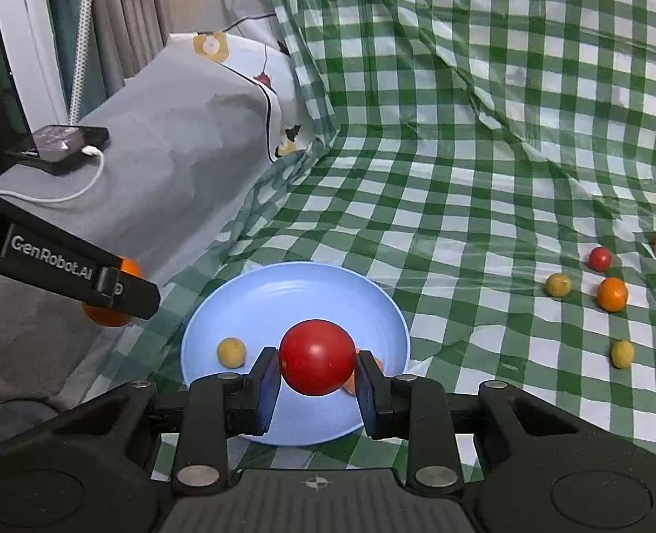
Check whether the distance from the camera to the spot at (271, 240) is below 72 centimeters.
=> yes
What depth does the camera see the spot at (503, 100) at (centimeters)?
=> About 54.2 centimeters.
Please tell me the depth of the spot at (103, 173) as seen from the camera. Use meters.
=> About 0.348 meters from the camera.
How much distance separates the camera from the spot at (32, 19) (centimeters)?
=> The spot at (32, 19) sits about 69.7 centimeters away.
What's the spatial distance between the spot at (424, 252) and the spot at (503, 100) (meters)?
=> Around 0.304 meters, point to point.
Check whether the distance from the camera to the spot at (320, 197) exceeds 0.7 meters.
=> no
